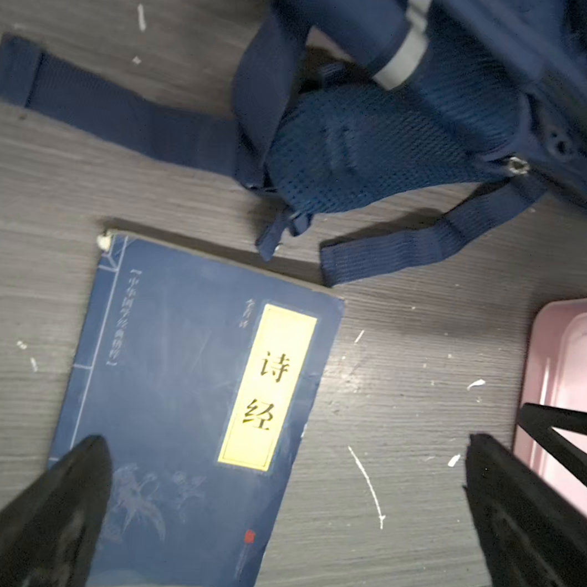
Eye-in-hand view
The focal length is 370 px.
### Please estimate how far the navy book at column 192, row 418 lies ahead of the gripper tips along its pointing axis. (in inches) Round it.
3

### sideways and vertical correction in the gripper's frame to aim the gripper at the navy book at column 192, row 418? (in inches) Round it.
2 left and 3 down

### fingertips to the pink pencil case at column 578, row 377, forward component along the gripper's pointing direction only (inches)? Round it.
5

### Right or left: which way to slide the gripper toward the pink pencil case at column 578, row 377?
right

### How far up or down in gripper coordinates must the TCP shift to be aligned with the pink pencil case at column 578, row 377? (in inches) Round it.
4 down

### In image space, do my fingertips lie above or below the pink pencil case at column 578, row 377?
Below

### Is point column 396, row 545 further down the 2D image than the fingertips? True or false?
True

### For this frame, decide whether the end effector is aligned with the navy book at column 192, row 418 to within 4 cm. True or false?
False

